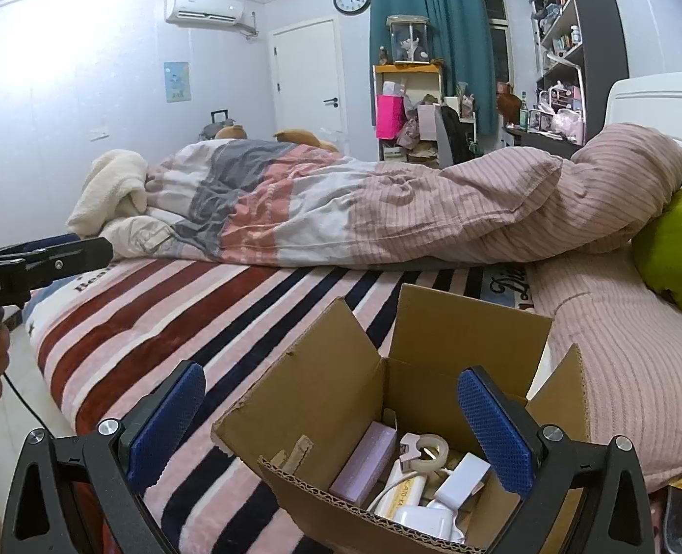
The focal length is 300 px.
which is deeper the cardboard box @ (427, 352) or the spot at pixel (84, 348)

The spot at pixel (84, 348) is the more distant one.

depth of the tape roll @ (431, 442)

Estimated at 254mm.

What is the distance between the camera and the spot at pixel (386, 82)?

Around 2275mm.

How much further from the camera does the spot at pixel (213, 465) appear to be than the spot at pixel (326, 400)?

52mm behind.

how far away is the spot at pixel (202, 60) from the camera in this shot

Looks like 2155mm.

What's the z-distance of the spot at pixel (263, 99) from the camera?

2999mm, roughly.

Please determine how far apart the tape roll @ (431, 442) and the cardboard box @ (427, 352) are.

About 100mm, straight-line.

